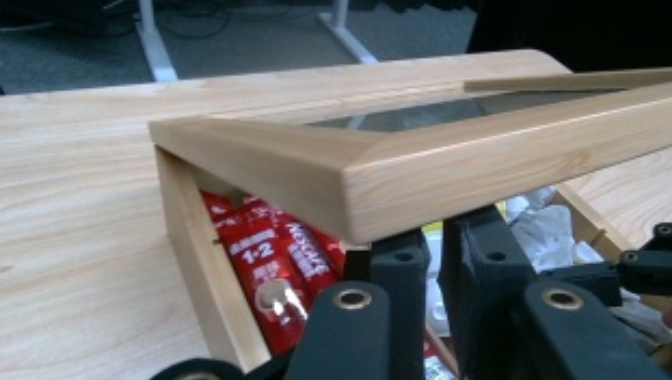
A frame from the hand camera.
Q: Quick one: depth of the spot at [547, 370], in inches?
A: 2.3
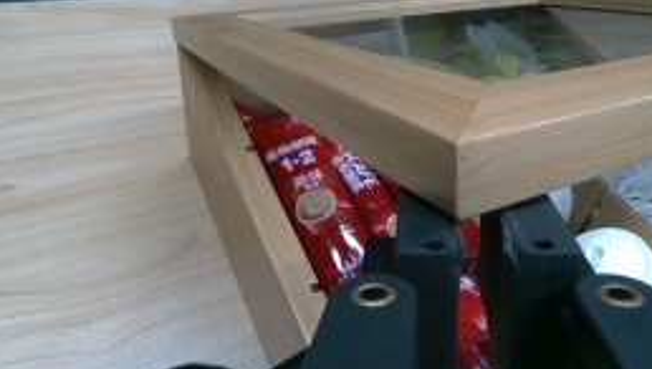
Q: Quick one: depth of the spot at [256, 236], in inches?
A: 7.9
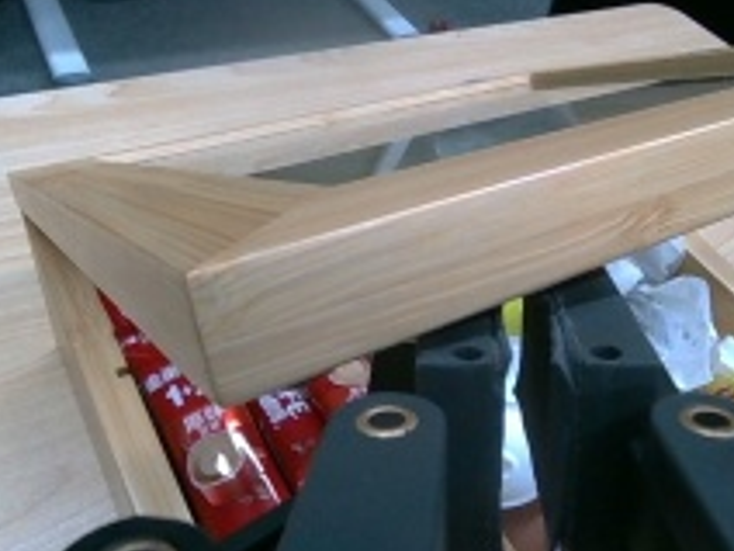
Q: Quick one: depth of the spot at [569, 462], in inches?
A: 3.0
